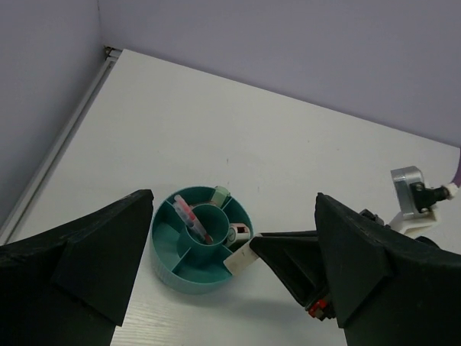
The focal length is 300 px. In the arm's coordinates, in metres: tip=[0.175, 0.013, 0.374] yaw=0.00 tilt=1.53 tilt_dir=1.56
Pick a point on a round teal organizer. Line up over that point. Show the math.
Round teal organizer: at (188, 265)
Where the gripper would land: (163, 323)
Gap right in the image ≈ 0.022 m
Gap up in the image ≈ 0.077 m
Image right, in the arm's axes = (cos(yaw), sin(yaw)) = (cos(0.00), sin(0.00)) = (1.000, 0.000)
Image up, in the arm's axes = (-sin(yaw), cos(yaw)) = (0.000, 1.000)
Move = gap right × image right + gap up × image up = 0.022 × (1.000, 0.000) + 0.077 × (0.000, 1.000) = (0.022, 0.077) m
New position = tip + move = (0.175, 0.013) + (0.022, 0.077) = (0.197, 0.090) m
Length of the move = √(0.022² + 0.077²) = 0.080 m
Lined up before the move (within 0.02 m)? 0.080 ≥ 0.02, so no
